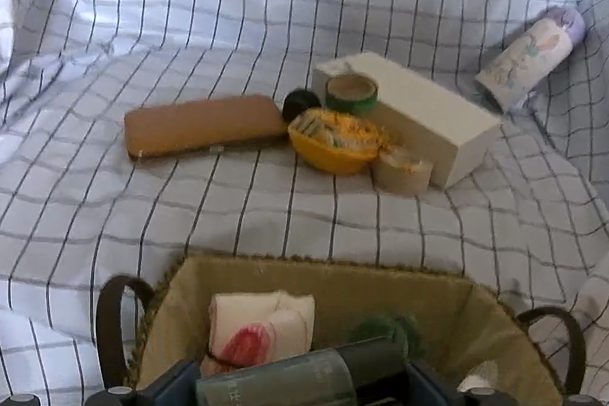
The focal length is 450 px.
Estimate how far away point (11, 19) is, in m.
0.355
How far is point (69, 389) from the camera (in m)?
0.330
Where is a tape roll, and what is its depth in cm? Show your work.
Position in the image: (402, 173)
Opposite edges: (376, 159), (428, 186)
Size in pixels = √((428 − 376)² + (186 − 159)²) = 59 px
True size ≈ 5.0 cm
Depth = focal length × true size ÷ size in pixels = 450 × 5.0 ÷ 59 = 38.1 cm
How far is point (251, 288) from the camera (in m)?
0.304
